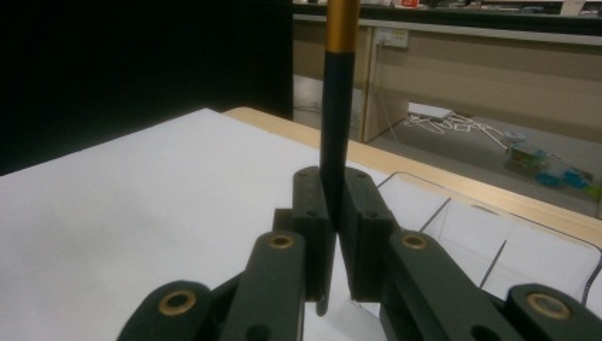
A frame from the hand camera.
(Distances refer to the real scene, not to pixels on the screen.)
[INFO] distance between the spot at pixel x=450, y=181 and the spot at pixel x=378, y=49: 128.5 centimetres
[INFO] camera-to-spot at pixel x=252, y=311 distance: 4.7 centimetres
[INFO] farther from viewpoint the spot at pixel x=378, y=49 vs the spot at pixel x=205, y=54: the spot at pixel x=378, y=49
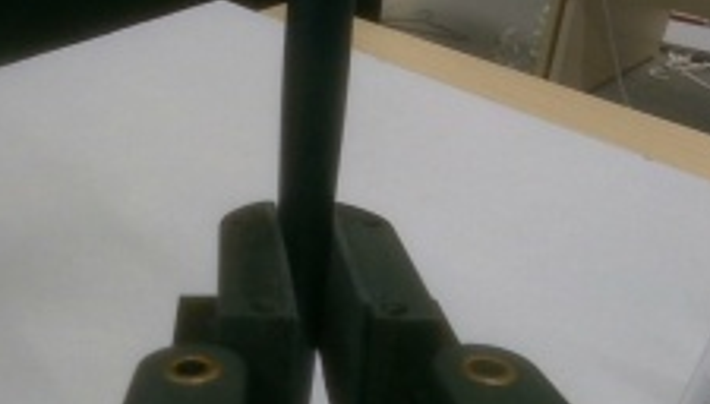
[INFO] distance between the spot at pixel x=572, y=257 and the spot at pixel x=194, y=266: 17.7 centimetres
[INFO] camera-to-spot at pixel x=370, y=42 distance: 59.8 centimetres
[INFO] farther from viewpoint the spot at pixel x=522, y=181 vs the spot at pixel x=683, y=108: the spot at pixel x=683, y=108
